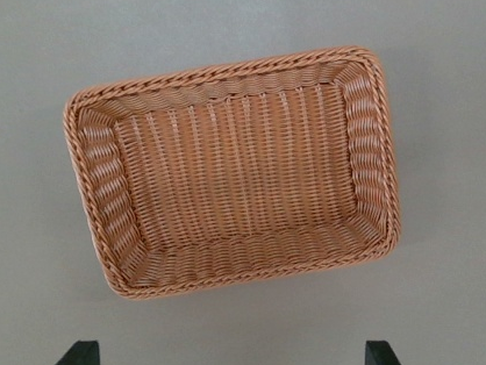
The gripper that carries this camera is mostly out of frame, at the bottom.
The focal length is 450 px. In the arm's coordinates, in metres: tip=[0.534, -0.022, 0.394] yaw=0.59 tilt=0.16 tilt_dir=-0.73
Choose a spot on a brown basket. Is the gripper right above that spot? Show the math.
Brown basket: at (238, 172)
Going straight down, the gripper lands at: (239, 153)
Offset right in the picture ≈ -0.002 m
Offset up in the picture ≈ -0.024 m
Picture right, in the arm's axes = (cos(yaw), sin(yaw)) = (cos(0.59), sin(0.59)) = (0.831, 0.556)
Picture up, in the arm's axes = (-sin(yaw), cos(yaw)) = (-0.556, 0.831)
Move = offset right · picture right + offset up · picture up = -0.002 · (0.831, 0.556) + (-0.024) · (-0.556, 0.831) = (0.012, -0.021) m
New position = tip + move = (0.534, -0.022) + (0.012, -0.021) = (0.546, -0.043) m
Length of the move = √(0.012² + (-0.021)²) = 0.024 m
Lined up (within 0.02 m)? 0.024 ≥ 0.02, so no
